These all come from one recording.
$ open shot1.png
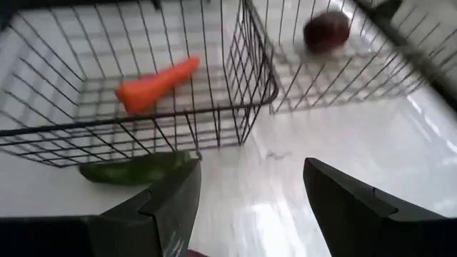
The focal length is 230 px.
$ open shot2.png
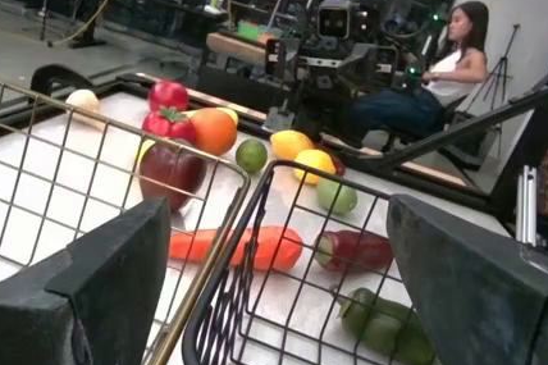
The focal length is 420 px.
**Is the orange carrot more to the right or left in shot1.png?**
Left.

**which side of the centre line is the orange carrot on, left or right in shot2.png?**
Left.

